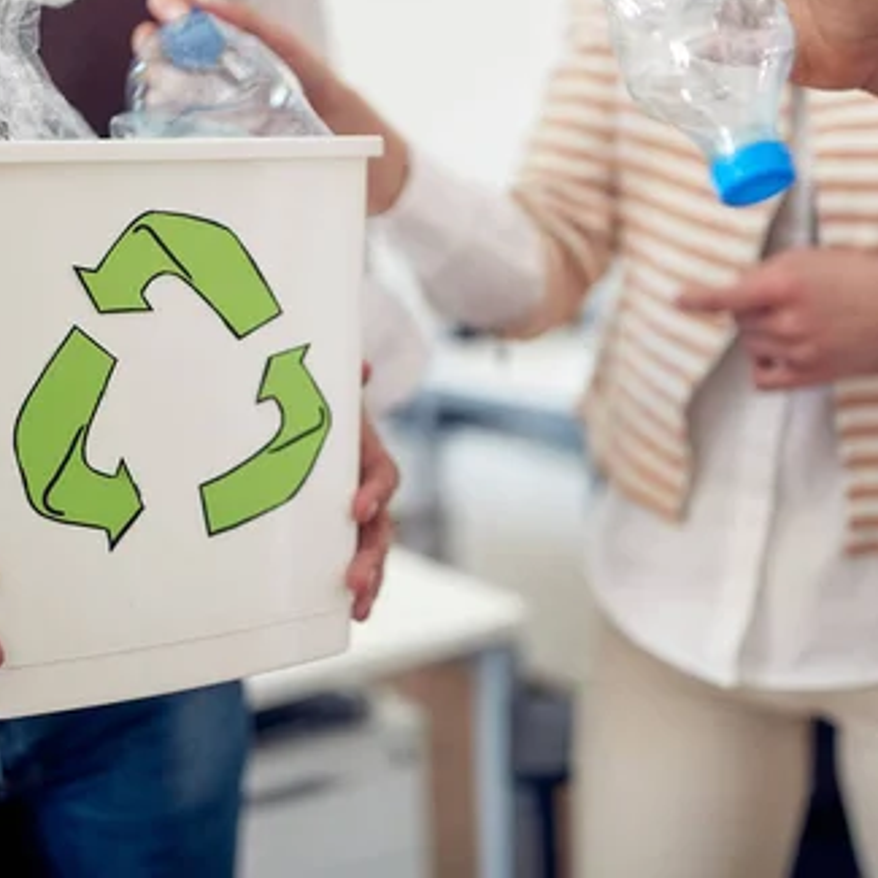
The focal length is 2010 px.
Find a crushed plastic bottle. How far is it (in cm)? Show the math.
Position in the image: (212, 87)
Edges: (131, 76), (306, 101)
Apparent span = sqrt((306 - 131)^2 + (101 - 76)^2) = 177 px
Real span: about 9.2 cm
Distance = focal length * real span / apparent span = 2010 * 9.2 / 177 = 104.5 cm
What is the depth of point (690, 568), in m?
1.289
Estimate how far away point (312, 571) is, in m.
0.970
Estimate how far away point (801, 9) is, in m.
0.939
